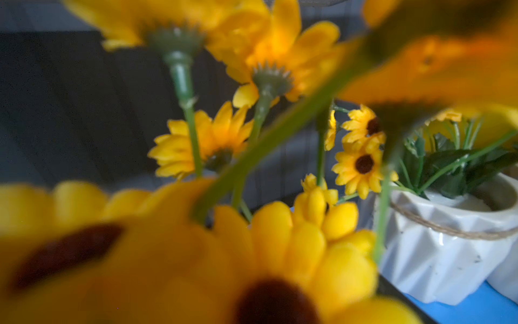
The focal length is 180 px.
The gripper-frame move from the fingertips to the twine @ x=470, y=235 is 4.8 inches to the right, 0.2 inches up and 0.5 inches forward.
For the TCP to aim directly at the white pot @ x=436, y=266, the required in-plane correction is 4.5 inches to the right and 0.8 inches down.
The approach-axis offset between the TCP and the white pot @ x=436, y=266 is 0.5 inches.
